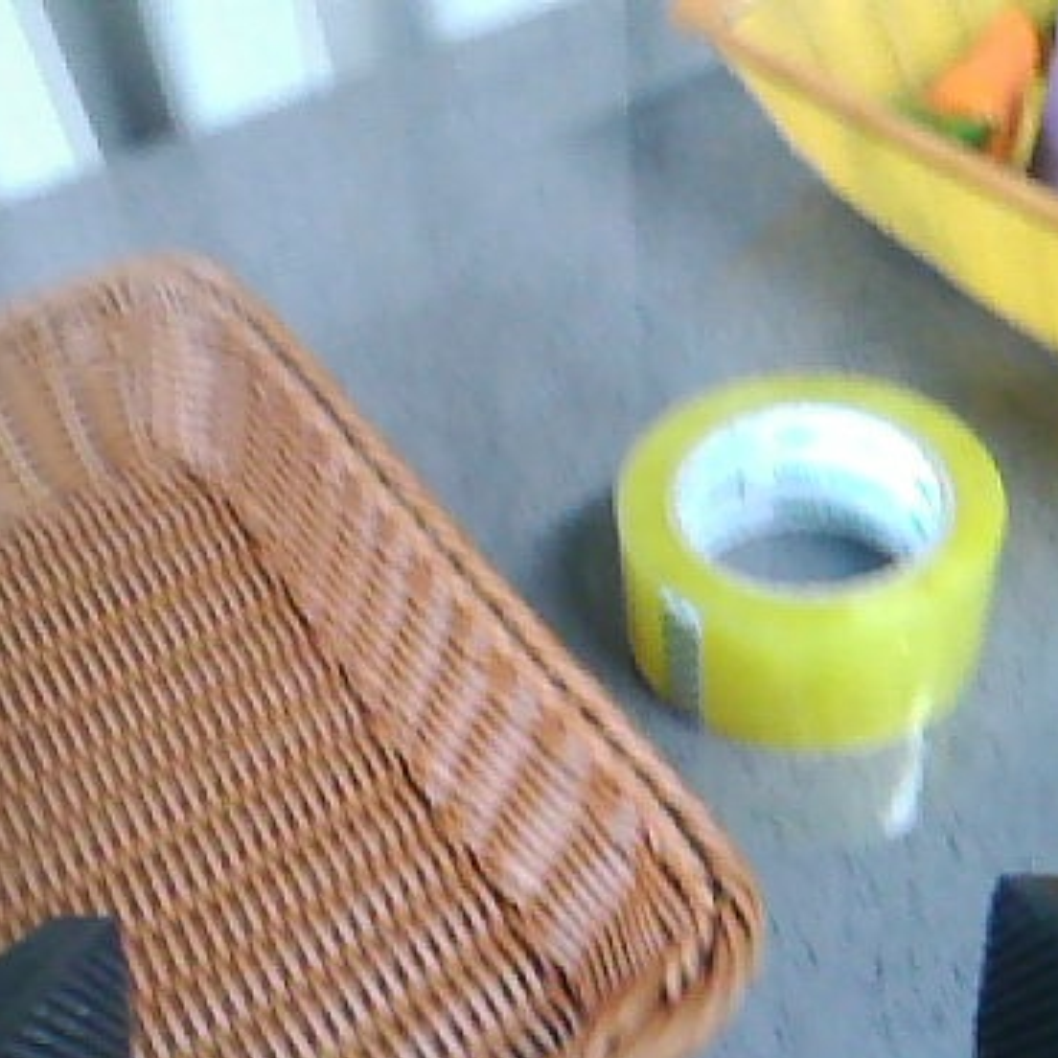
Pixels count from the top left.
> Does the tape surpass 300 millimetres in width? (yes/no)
No
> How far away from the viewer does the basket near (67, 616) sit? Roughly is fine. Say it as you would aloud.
Four hundred forty-six millimetres
